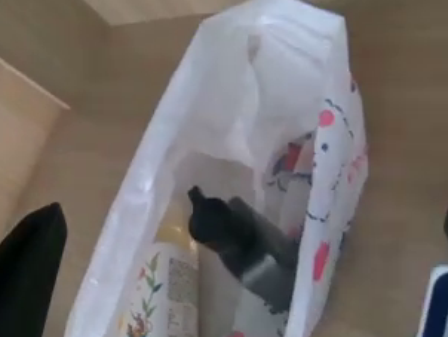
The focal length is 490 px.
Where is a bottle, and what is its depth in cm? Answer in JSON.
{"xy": [257, 251], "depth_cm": 33.0}
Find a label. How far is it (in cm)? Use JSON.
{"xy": [159, 318], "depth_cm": 40.6}
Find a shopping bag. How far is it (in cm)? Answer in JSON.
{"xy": [254, 134], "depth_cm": 42.6}
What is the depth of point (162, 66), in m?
0.628
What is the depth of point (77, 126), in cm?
68.8
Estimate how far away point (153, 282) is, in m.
0.414
